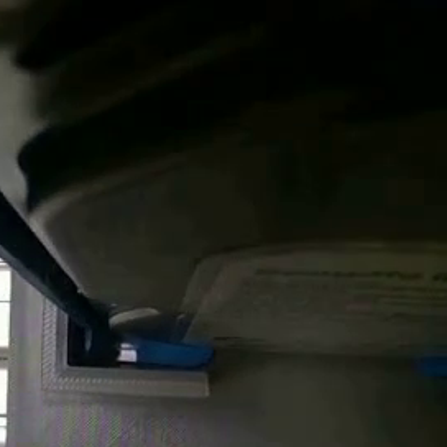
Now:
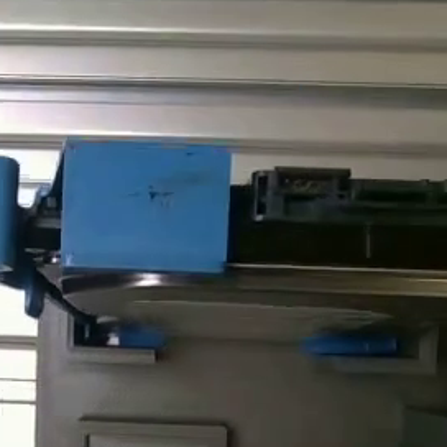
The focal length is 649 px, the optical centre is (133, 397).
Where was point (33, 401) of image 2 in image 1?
[3, 443]
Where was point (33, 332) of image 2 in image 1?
[2, 340]
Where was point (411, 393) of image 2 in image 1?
out of view
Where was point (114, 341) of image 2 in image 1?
[129, 355]
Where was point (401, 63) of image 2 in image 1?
out of view
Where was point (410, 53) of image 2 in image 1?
out of view
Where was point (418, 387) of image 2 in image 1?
out of view
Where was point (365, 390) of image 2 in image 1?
out of view
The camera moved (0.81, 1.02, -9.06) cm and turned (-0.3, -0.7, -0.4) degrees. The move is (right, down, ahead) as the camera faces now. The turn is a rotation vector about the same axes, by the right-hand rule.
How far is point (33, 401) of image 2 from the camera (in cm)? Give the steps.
In image 1: (3, 443)
Lens distortion: small
Without the rotation = (3, 443) rotated by (0.3, 0.7, 0.4) degrees = (11, 439)
Parallax in y = 439 - 401 = 38 px
Pixels from centre = 439 - 397 = 42 px
Depth = (focal length * move down - pixels from centre * move ahead) / parallax = (649 * 1.02 - 42 * (-9.06)) / 38 = (661.98 - (-380.52)) / 38 = 1042.5 / 38 = 27.4 cm
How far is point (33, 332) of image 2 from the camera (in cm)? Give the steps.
In image 1: (2, 340)
Lens distortion: small
Without the rotation = (2, 340) rotated by (0.3, 0.7, 0.4) degrees = (11, 336)
Parallax in x = 11 - 33 = -22 px
Pixels from centre = 11 - 133 = -122 px
Depth = (focal length * move right - pixels from centre * move ahead) / parallax = (649 * 0.81 - (-122) * (-9.06)) / (-22) = (525.69 - 1105.32) / (-22) = -579.63 / (-22) = 26.3 cm
